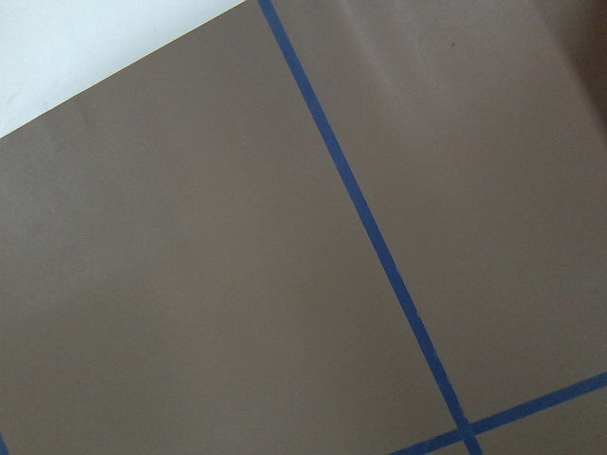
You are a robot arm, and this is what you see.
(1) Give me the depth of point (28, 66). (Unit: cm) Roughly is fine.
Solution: 49
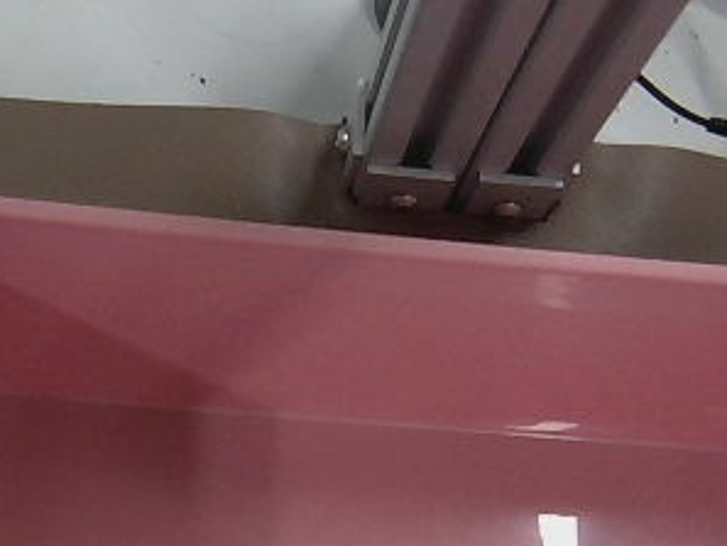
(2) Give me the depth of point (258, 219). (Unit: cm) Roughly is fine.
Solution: 36
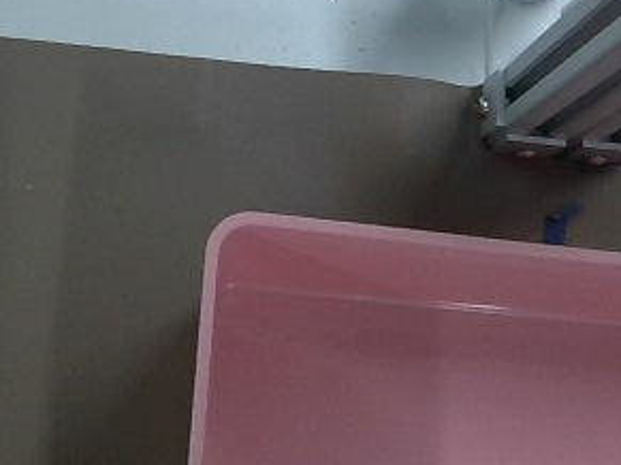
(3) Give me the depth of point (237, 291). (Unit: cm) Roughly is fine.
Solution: 42
